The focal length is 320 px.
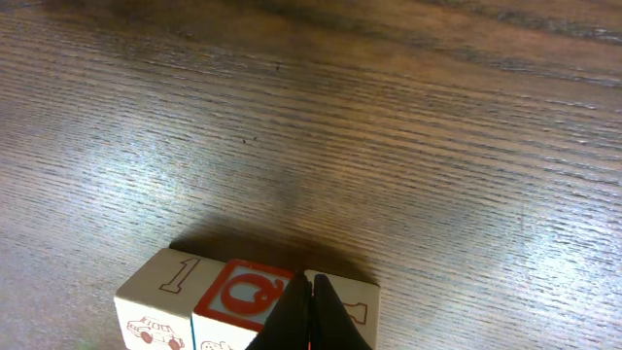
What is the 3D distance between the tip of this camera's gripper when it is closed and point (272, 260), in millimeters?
33

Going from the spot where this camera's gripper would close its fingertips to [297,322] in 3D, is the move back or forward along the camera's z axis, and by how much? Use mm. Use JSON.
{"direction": "back", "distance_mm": 29}

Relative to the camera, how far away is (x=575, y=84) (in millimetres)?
78

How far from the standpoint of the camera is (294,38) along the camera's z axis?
9.0 centimetres

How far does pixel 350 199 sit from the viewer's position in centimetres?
10.6

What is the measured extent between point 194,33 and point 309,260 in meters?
0.09

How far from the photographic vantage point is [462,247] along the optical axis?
10.3cm

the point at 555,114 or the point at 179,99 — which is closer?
the point at 555,114

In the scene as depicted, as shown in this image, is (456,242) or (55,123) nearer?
(456,242)

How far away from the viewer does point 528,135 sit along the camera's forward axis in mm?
85

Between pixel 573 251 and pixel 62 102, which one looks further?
pixel 62 102

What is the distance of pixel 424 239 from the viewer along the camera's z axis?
0.10 metres

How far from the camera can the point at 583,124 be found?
0.08 meters

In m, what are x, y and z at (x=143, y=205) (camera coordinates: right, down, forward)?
(-0.069, 0.013, 0.130)

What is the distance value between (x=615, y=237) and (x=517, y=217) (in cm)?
2.6

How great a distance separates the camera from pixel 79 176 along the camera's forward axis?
13.3 centimetres

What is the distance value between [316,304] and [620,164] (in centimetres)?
8.7

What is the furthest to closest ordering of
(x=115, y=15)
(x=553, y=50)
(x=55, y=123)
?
(x=55, y=123)
(x=115, y=15)
(x=553, y=50)

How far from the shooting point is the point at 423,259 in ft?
0.35

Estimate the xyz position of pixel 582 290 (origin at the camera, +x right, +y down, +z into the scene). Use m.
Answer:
(0.086, 0.037, 0.098)

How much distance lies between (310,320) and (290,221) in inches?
1.67

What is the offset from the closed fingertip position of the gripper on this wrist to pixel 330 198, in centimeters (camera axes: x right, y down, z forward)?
(0.8, -2.6, 1.3)

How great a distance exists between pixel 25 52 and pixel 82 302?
0.13 meters

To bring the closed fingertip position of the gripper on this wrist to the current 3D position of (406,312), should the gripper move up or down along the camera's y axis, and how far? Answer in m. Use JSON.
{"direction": "down", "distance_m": 0.018}

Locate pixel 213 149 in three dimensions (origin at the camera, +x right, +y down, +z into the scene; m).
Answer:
(-0.033, -0.009, 0.111)

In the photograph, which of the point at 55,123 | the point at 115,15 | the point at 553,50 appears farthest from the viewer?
the point at 55,123

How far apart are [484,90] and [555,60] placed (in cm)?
1.6
